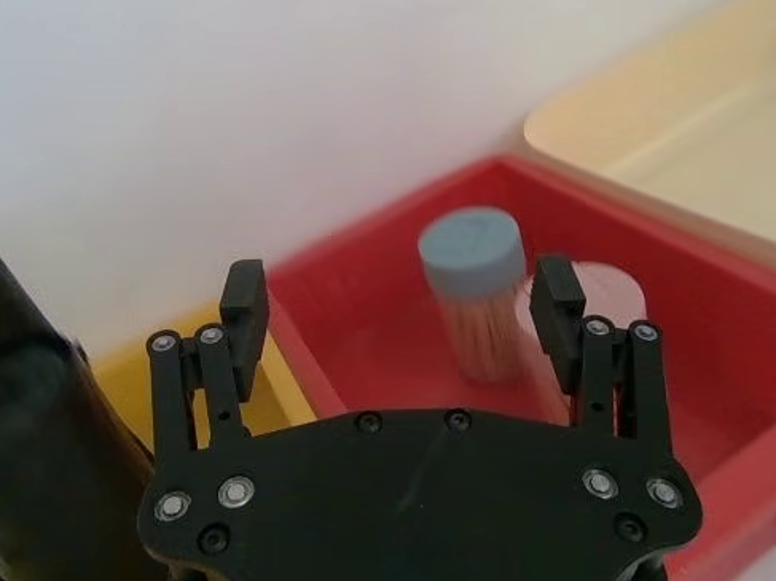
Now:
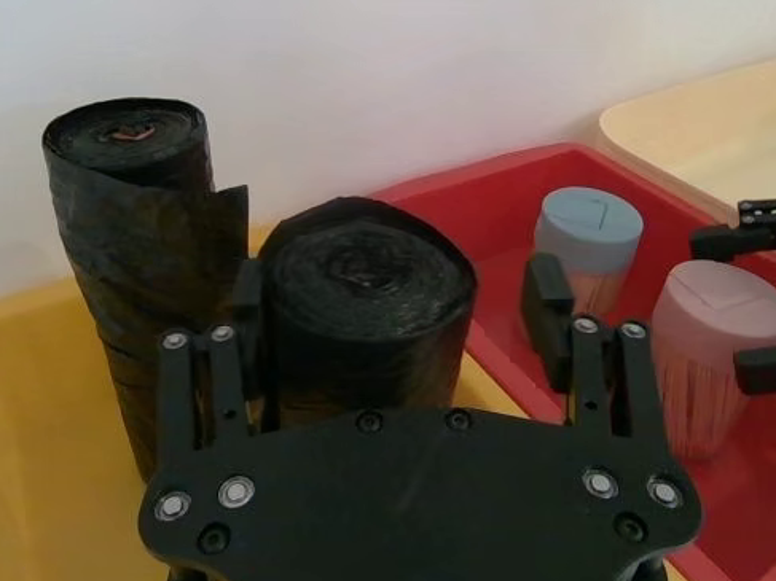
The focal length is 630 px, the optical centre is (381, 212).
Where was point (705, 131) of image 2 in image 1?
[684, 89]
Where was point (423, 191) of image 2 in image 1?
[332, 248]
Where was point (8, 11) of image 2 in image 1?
out of view
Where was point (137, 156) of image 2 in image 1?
out of view
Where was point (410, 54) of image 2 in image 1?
[263, 131]
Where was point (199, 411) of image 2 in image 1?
on the gripper
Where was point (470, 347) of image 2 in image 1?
[316, 410]
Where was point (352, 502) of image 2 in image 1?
on the gripper
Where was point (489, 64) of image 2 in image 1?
[364, 110]
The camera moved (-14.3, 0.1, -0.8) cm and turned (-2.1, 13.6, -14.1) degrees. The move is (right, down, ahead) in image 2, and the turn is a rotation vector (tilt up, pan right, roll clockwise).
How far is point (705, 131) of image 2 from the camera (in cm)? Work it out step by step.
In image 1: (684, 89)
Lens distortion: small
Corrected for the turn = (684, 89) rotated by (2.1, -13.6, 14.1) degrees = (540, 131)
Parallax in x = 540 - 705 = -165 px
Pixels from centre = 540 - 381 = 159 px
Depth = (focal length * move right - pixels from centre * move ahead) / parallax = (630 * (-14.3) - 159 * (-0.8)) / (-165) = (-9009 - (-127.2)) / (-165) = -8881.8 / (-165) = 53.8 cm
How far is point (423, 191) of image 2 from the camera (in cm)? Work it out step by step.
In image 1: (332, 248)
Lens distortion: small
Corrected for the turn = (332, 248) rotated by (2.1, -13.6, 14.1) degrees = (172, 194)
Parallax in x = 172 - 423 = -251 px
Pixels from centre = 172 - 381 = -209 px
Depth = (focal length * move right - pixels from centre * move ahead) / parallax = (630 * (-14.3) - (-209) * (-0.8)) / (-251) = (-9009 - 167.2) / (-251) = -9176.2 / (-251) = 36.6 cm
